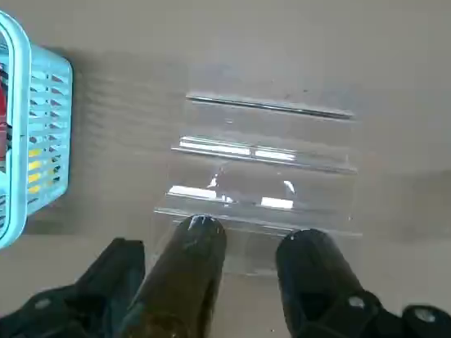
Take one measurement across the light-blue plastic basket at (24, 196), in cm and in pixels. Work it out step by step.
Actual size ~ 26.9 cm
Edge pixels: (20, 27), (20, 233)
Size in pixels = 233 - 27 = 206 px
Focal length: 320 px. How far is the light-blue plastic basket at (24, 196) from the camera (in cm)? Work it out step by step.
Depth = focal length * actual size / size in pixels = 320 * 26.9 / 206 = 41.8 cm
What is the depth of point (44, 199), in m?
0.515
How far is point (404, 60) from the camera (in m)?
0.541
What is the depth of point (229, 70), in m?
0.554
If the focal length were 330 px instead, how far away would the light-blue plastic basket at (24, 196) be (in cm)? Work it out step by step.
Depth = focal length * actual size / size in pixels = 330 * 26.9 / 206 = 43.1 cm
